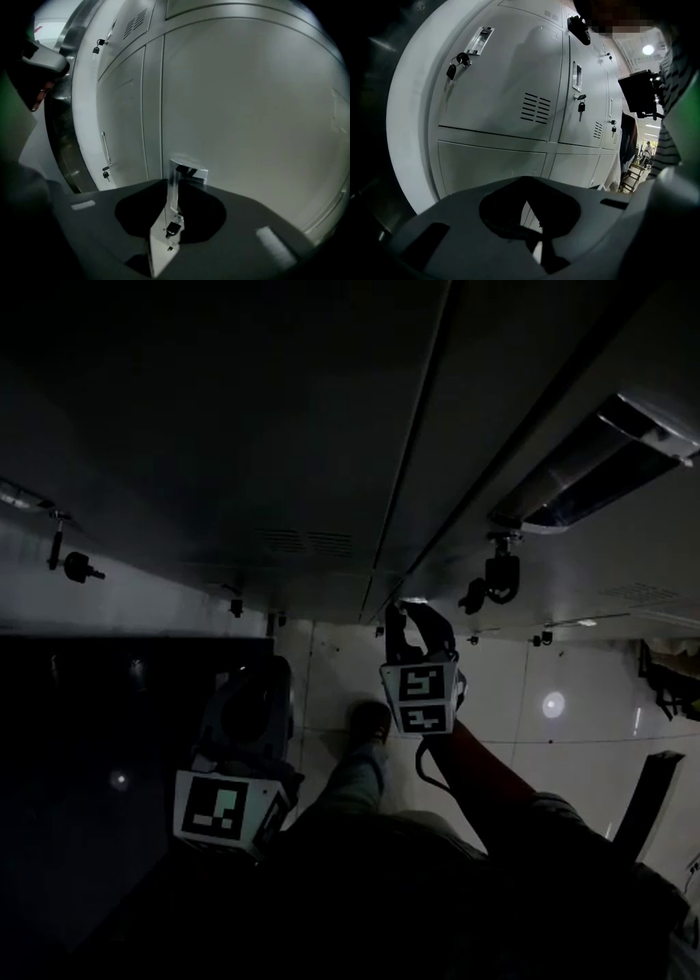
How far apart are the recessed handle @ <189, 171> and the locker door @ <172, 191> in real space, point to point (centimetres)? 4.7 cm
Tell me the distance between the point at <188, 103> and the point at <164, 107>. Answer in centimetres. 2.5 cm
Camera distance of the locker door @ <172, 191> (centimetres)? 11.0 cm
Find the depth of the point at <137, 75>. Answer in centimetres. 8.6 cm
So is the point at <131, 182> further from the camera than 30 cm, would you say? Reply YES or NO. NO
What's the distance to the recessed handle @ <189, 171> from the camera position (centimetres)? 9.4 cm
